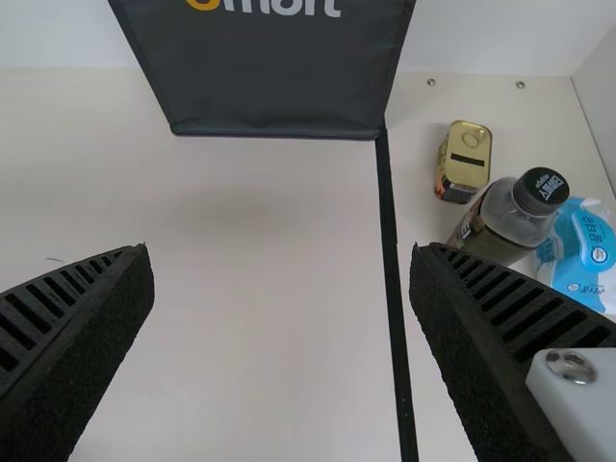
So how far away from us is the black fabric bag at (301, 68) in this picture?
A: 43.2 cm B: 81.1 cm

A

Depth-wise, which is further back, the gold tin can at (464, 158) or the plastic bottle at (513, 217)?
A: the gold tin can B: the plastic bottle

A

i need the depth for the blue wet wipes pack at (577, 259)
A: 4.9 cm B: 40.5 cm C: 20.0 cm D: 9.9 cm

B

